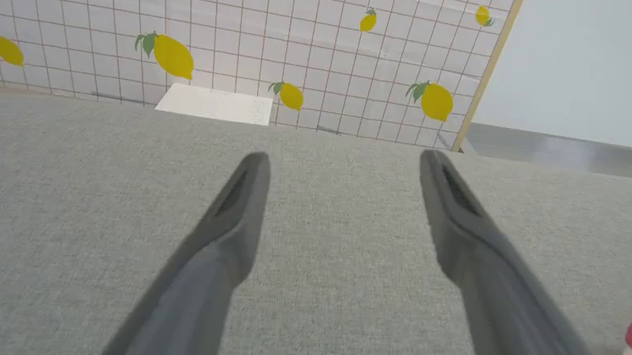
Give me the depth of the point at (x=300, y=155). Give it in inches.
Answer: About 13.7 inches from the camera.
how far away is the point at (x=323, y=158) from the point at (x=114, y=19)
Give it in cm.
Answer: I get 66.9 centimeters.
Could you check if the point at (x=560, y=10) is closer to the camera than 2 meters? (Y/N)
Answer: Y
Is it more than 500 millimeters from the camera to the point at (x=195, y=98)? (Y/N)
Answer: Y
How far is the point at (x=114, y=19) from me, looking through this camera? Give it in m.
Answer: I'd say 0.776 meters.
